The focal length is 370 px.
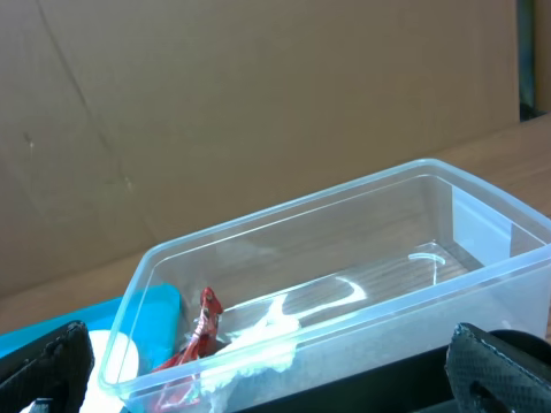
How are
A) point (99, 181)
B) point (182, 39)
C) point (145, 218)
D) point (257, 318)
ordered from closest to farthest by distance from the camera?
point (257, 318), point (182, 39), point (99, 181), point (145, 218)

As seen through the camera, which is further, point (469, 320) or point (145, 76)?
point (145, 76)

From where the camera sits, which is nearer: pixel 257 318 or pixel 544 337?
pixel 544 337

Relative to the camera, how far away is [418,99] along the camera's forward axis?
61.8cm

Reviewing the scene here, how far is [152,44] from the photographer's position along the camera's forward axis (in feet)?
1.707

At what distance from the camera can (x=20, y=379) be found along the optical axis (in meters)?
0.068

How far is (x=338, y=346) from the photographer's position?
0.823 feet

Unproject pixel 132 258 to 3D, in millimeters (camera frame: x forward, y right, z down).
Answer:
(625, -241, 88)

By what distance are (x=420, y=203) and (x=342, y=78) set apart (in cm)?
27.1

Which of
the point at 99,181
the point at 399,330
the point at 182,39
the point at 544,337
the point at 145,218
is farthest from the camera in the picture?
the point at 145,218

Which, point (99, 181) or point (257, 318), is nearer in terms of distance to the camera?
point (257, 318)

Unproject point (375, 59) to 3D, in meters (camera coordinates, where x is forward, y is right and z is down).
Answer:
(0.581, 0.156, -0.229)

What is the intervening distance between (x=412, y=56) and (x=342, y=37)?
0.121 metres

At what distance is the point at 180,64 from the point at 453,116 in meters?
0.458

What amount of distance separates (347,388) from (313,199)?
19.7cm

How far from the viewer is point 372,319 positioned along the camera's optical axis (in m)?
0.235

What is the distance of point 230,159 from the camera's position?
0.604 metres

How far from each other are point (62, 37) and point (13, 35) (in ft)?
0.204

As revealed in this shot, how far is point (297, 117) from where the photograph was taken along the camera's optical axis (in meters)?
0.596

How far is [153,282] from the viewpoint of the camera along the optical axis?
0.372 m

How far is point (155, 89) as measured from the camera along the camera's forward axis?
54.4 cm

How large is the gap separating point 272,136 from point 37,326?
16.75 inches

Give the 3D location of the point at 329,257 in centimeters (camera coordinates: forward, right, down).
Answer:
(42.7, 6.1, 5.8)
